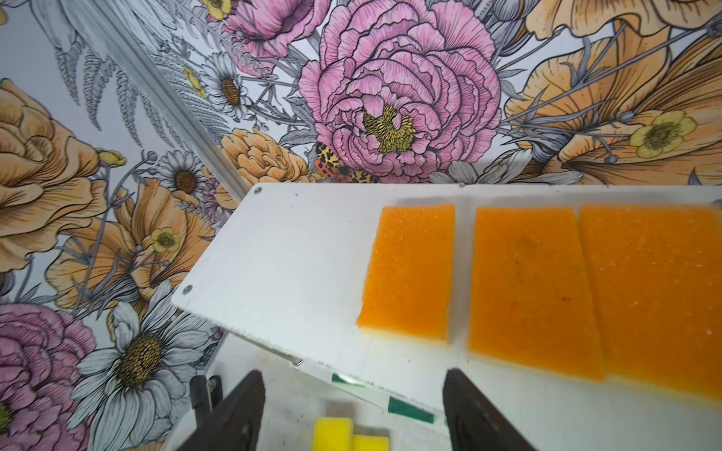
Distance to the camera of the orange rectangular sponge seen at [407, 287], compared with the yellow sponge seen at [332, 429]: closer.
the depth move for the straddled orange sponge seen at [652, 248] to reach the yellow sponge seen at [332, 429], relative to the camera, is farther
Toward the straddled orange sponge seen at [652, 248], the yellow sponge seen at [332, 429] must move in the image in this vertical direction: up.
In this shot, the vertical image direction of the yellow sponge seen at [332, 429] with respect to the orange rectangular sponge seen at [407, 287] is down.
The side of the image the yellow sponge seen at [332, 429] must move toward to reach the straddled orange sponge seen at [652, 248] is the right.
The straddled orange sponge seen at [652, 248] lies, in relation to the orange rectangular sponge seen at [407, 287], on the right side of it in the image.
